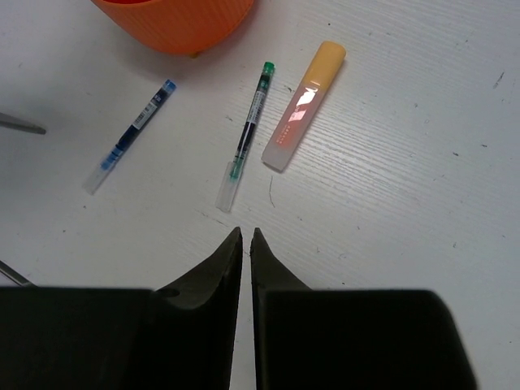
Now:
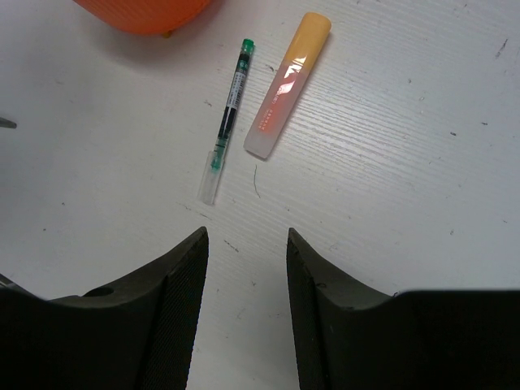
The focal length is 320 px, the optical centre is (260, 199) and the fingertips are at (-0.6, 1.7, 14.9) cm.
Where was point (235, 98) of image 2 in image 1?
[255, 114]
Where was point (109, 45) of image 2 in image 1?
[141, 62]
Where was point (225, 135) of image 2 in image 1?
[244, 147]
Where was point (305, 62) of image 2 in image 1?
[321, 85]
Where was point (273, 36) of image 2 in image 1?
[292, 60]
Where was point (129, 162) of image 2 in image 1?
[151, 169]
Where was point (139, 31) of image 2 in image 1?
[169, 51]
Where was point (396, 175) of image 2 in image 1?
[402, 190]
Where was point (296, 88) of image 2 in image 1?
[312, 107]
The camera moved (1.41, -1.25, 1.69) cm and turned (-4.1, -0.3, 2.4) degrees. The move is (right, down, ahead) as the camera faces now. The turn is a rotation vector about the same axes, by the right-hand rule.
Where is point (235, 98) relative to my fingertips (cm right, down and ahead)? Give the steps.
In image 1: (255, 114)
Lens distortion: small
Corrected for the turn = (255, 114) rotated by (4.1, 0.3, -2.4) degrees = (252, 89)
Shift in x = 252 − 235 = 17 px
Pixels from centre = 252 − 260 = -8 px
Depth = (focal length × move right − pixels from centre × move ahead) / shift = (320 × 1.41 − (-8) × 1.69) / 17 = (451.2 − (-13.52)) / 17 = 464.72 / 17 = 27.3 cm
Right of the camera = (x − centre x) × depth / focal length = (235 − 260) × 27.3 / 320 = -2.1 cm
Down from the camera = (y − centre y) × depth / focal length = (98 − 199) × 27.3 / 320 = -8.6 cm
Offset = (right, down, depth) − fingertips = (-2.1, -8.6, 27.3) − (-0.6, 1.7, 14.9) = (-1.5, -10.3, 12.4) cm
Would closing now pinch that exact spot? no
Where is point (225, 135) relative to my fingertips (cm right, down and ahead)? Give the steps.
In image 1: (244, 147)
Lens distortion: small
Corrected for the turn = (244, 147) rotated by (4.1, 0.3, -2.4) degrees = (243, 124)
Shift in x = 243 − 225 = 18 px
Pixels from centre = 243 − 260 = -17 px
Depth = (focal length × move right − pixels from centre × move ahead) / shift = (320 × 1.41 − (-17) × 1.69) / 18 = (451.2 − (-28.73)) / 18 = 479.93 / 18 = 26.7 cm
Right of the camera = (x − centre x) × depth / focal length = (225 − 260) × 26.7 / 320 = -2.9 cm
Down from the camera = (y − centre y) × depth / focal length = (135 − 199) × 26.7 / 320 = -5.3 cm
Offset = (right, down, depth) − fingertips = (-2.9, -5.3, 26.7) − (-0.6, 1.7, 14.9) = (-2.3, -7.0, 11.8) cm
Would closing now pinch that exact spot? no
